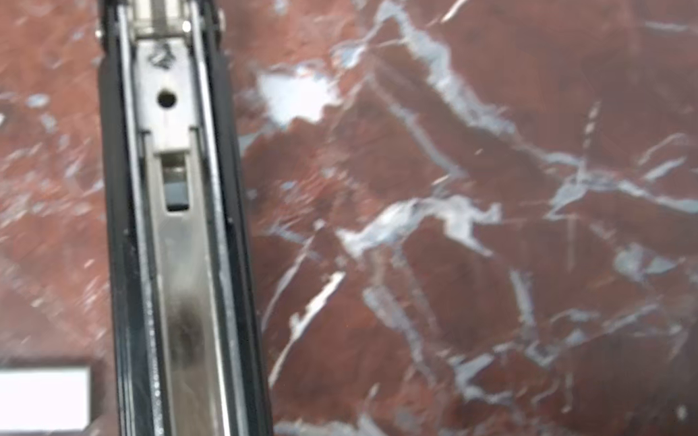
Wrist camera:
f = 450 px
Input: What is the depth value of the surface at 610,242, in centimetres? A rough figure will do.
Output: 14 centimetres
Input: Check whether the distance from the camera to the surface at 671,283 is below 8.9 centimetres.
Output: no
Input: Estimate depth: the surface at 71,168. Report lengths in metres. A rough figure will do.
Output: 0.10 metres
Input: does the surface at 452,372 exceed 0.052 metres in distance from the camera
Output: yes
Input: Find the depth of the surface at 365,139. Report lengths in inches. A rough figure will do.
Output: 5 inches
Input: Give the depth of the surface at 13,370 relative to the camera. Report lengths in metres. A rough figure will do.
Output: 0.09 metres
